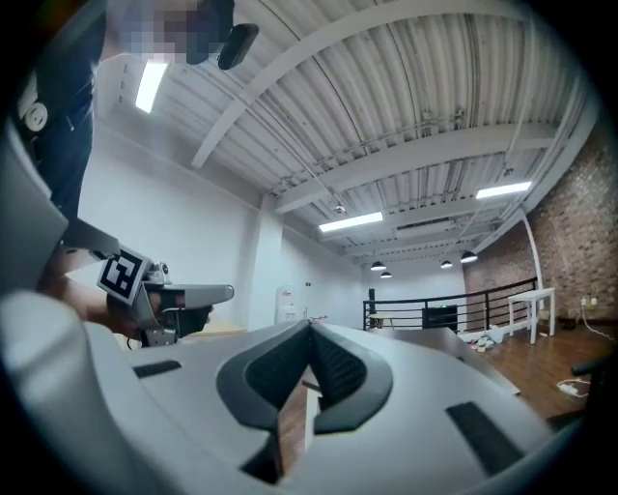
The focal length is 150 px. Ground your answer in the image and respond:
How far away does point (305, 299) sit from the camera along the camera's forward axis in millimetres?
3335

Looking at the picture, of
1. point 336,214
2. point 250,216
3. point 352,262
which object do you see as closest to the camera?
point 250,216

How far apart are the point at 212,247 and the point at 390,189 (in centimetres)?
309.0

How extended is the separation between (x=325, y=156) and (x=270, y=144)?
30.28 inches

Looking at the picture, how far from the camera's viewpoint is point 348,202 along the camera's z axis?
287.2 cm

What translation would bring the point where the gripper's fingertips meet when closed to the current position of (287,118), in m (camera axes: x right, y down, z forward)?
(-0.251, -1.475, 1.231)

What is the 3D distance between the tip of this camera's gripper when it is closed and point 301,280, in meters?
3.334

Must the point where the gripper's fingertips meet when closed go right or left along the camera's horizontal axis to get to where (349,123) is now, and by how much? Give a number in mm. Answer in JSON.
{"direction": "right", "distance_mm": 458}

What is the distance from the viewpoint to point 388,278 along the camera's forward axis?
5.185m

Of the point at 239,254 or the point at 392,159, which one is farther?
the point at 239,254

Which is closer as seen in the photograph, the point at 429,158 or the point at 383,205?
the point at 429,158

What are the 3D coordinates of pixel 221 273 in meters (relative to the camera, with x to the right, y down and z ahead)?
(-1.291, 0.422, 1.917)

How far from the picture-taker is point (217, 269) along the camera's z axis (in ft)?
6.167

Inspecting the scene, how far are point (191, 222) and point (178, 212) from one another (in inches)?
9.24

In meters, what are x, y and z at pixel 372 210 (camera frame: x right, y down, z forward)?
(1.385, -0.757, 3.060)

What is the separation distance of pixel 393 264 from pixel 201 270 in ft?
19.477

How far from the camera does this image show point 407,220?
9.431 feet

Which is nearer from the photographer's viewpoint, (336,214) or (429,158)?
(429,158)

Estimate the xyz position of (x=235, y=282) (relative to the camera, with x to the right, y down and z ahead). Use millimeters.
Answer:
(-1153, 593, 2060)

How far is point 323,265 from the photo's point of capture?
13.694 feet

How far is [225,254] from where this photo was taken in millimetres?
2016

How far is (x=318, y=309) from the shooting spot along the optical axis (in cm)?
364.7

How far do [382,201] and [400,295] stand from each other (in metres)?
4.025

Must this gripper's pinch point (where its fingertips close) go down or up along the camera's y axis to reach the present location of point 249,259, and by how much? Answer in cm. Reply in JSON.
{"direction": "down", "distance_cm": 19.8}

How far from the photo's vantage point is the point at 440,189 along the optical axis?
216.7 centimetres

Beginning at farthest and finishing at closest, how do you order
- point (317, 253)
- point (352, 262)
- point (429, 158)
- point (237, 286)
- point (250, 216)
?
point (352, 262), point (317, 253), point (250, 216), point (237, 286), point (429, 158)

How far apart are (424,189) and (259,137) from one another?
2.903 meters
